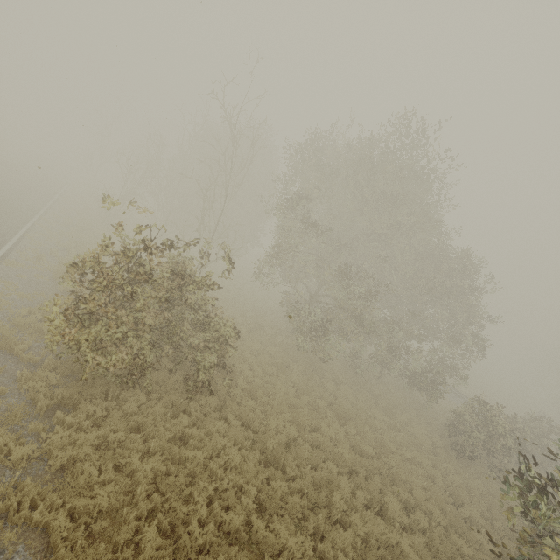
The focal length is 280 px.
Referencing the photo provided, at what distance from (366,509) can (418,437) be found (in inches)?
296

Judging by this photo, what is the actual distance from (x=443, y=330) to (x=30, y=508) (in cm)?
2239

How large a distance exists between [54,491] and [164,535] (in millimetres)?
2505

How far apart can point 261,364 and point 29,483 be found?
1039cm

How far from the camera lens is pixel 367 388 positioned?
18.5 m

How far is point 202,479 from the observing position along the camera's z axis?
749cm

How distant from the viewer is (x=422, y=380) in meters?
18.5

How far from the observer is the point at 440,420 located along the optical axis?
19656 mm

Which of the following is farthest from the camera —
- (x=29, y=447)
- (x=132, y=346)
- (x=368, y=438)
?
(x=368, y=438)

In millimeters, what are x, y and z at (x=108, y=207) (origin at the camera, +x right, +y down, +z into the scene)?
(-3647, -1539, 5969)

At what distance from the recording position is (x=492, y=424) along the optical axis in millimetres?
15453

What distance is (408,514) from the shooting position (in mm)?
10203

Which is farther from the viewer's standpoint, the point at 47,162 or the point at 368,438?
the point at 47,162

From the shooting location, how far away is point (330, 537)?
7500mm

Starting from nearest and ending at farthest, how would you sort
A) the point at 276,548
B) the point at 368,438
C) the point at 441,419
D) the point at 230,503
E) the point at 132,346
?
the point at 276,548, the point at 230,503, the point at 132,346, the point at 368,438, the point at 441,419

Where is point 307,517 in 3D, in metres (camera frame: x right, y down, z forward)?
(0.81, 6.95, 8.19)

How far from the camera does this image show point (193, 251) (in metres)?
34.7

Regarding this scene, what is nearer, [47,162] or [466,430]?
[466,430]

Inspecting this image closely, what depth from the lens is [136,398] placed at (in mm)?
8969

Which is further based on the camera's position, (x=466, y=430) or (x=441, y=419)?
(x=441, y=419)

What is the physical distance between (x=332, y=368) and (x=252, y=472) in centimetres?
1143

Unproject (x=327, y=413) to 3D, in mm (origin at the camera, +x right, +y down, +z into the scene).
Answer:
(2305, 6448, 13531)
